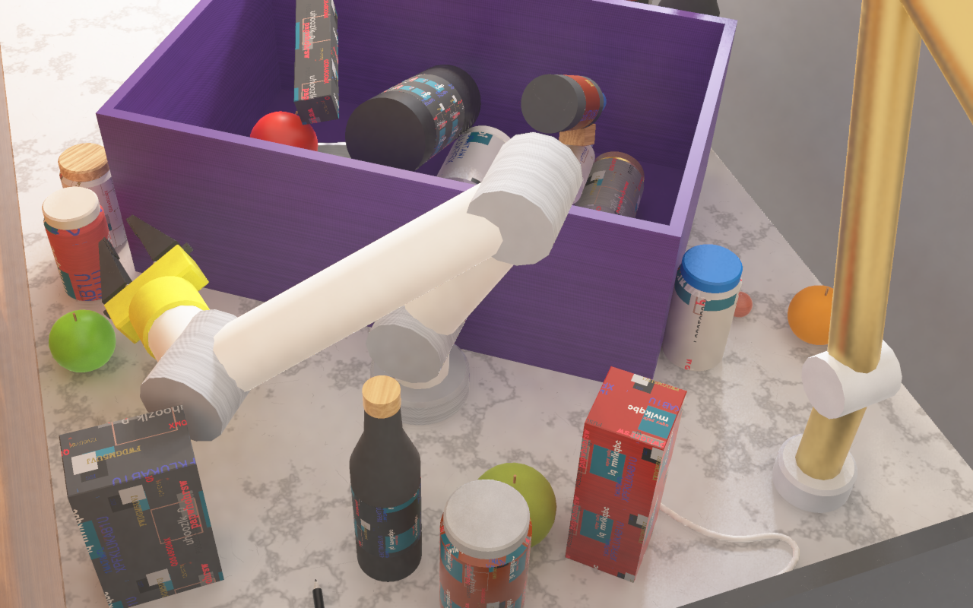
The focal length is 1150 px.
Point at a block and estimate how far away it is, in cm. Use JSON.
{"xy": [578, 136], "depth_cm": 132.2}
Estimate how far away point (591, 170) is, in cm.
137.4
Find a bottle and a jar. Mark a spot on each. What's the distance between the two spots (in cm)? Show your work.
Bottle: pixel (413, 118), depth ≈ 117.5 cm
Jar: pixel (76, 239), depth ≈ 121.0 cm
Gap in the image plane ≈ 37.9 cm
Depth gap = 121.0 − 117.5 = 3.5 cm
Total distance = √(gap in the image plane² + depth gap²) = √(37.9² + 3.5²) = 38.1 cm
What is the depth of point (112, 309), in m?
1.091
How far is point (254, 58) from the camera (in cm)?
147.1
